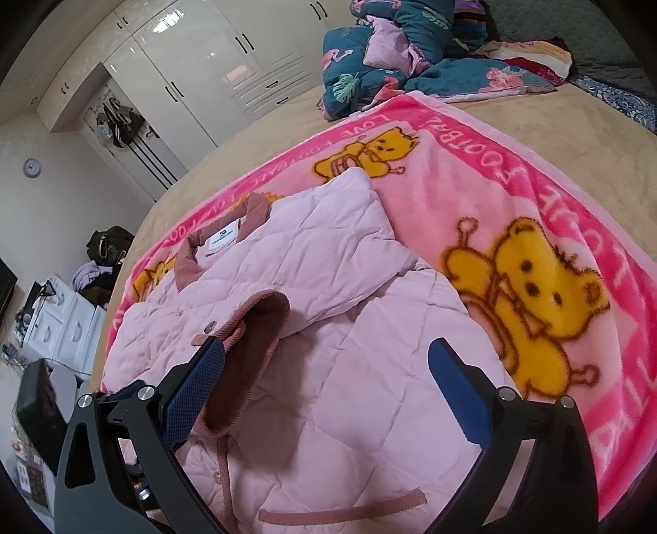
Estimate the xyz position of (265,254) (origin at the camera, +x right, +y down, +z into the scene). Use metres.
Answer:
(-0.075, -0.020, 0.306)

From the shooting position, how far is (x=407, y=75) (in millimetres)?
600

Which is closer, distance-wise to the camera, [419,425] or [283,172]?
[419,425]

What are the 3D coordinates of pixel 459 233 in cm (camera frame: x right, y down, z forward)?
(14.9, -4.1, 25.3)

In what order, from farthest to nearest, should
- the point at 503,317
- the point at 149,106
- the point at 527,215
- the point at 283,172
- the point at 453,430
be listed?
the point at 149,106 > the point at 283,172 > the point at 527,215 > the point at 503,317 > the point at 453,430

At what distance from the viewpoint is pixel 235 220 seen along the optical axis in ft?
1.571

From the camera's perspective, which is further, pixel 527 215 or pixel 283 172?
pixel 283 172

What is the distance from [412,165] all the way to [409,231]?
0.140m

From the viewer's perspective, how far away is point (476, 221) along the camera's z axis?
0.249m

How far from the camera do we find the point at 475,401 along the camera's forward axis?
6.3 centimetres

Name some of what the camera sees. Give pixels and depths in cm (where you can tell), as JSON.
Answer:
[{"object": "cuff", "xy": [255, 348]}, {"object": "pink bear blanket", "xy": [471, 173], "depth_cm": 29.9}]

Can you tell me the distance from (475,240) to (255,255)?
0.264 metres

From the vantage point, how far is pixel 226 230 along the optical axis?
0.473 metres

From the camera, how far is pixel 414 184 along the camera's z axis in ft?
1.088

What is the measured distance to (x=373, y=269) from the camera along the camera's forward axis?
23.7 centimetres

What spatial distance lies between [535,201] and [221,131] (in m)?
2.588

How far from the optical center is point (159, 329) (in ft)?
0.940

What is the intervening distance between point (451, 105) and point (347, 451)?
2.312 ft
